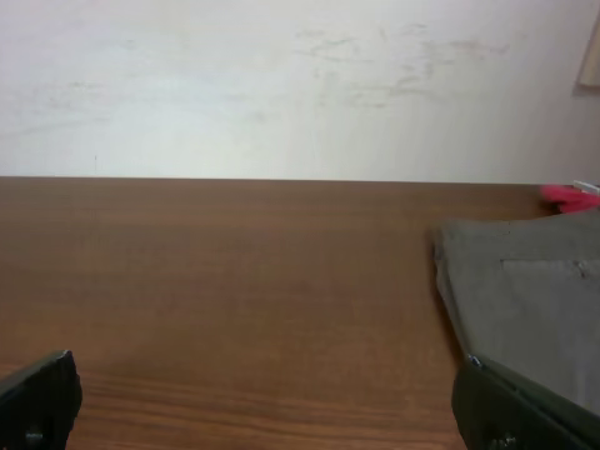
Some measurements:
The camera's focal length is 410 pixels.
Input: Estimate the camera's range to the point at (588, 191).
Options: 244.3 cm | 114.9 cm | 54.0 cm | 519.4 cm
Output: 54.0 cm
Input: If I'm looking through this camera, how far away is the point at (345, 323)?
Options: 127.2 cm | 67.5 cm | 35.8 cm | 19.0 cm
Output: 35.8 cm
Input: Tell me the distance from the viewpoint to the point at (404, 54).
Options: 31.6 cm | 54.7 cm
Output: 54.7 cm
Input: Where along the depth axis is the point at (588, 128), counting from the camera?
Options: 29.2 cm | 14.5 cm | 58.8 cm
Output: 58.8 cm
Input: Is it the case that the point at (344, 28) is closer to the camera than the point at (341, 366)?
Options: Yes | No
Output: No
Input: How far do you reckon the point at (404, 54) is from the point at (344, 28)?
Options: 1.8 cm | 4.0 cm | 8.7 cm
Output: 8.7 cm
Input: How much distance separates the camera from the point at (49, 180)?
Options: 129.1 cm | 62.2 cm | 14.4 cm | 30.0 cm
Output: 62.2 cm
